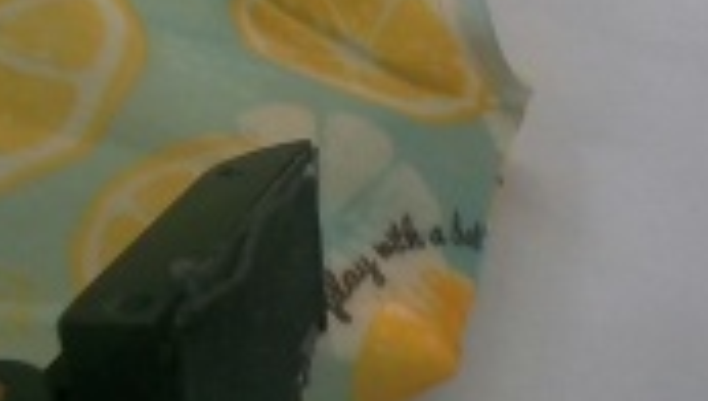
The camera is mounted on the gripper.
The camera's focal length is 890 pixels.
Estimate the real-world distance between pixel (452, 18) and pixel (648, 182). approximately 0.064 m
For pixel (71, 177) and pixel (452, 18), whose distance to the camera is larger? pixel (452, 18)
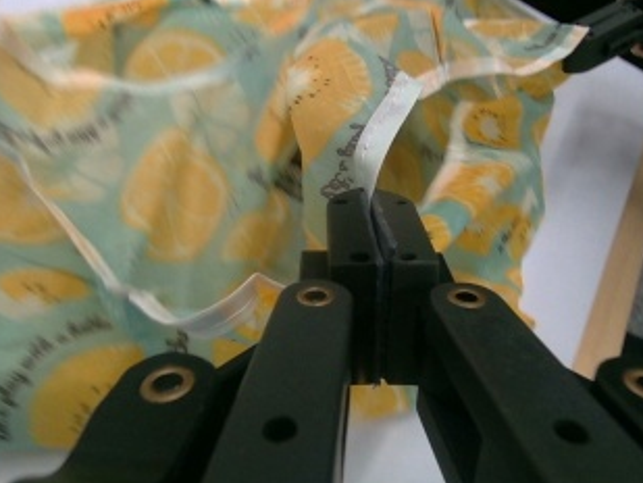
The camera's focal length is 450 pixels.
Estimate the real-world distance between pixel (215, 411) and pixel (581, 202). approximately 0.311 m
For pixel (336, 182) and pixel (581, 202), whose distance to the camera is larger? pixel (581, 202)
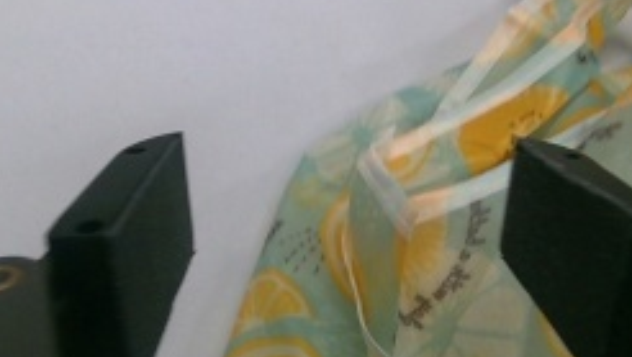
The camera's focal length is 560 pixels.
Estimate the real-world distance between pixel (152, 183) and pixel (255, 114). approximately 0.129 m
For pixel (255, 114) and pixel (75, 312), whose distance to the camera is larger? pixel (255, 114)
